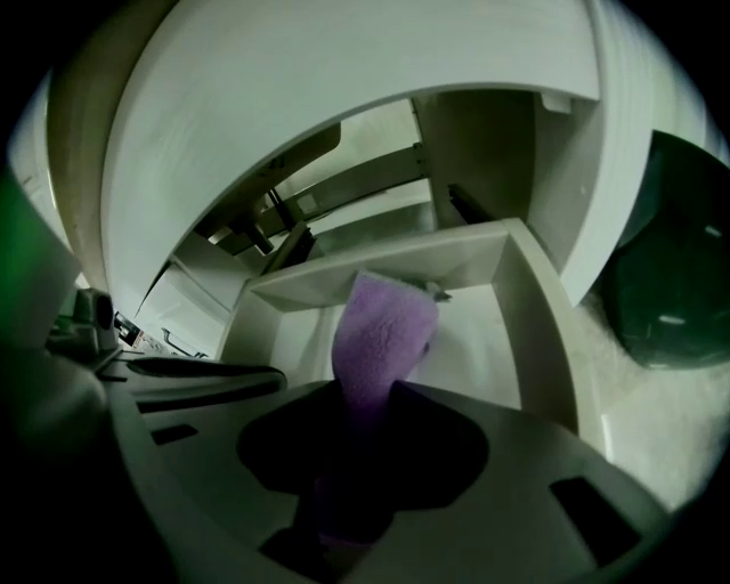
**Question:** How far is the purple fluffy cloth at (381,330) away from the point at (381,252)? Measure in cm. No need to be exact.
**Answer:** 5 centimeters

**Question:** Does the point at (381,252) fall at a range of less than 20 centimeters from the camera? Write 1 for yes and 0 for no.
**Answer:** 1

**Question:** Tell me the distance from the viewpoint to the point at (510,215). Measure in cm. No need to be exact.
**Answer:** 12 centimeters

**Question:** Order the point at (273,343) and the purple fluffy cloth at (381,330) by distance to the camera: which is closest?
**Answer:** The purple fluffy cloth at (381,330)

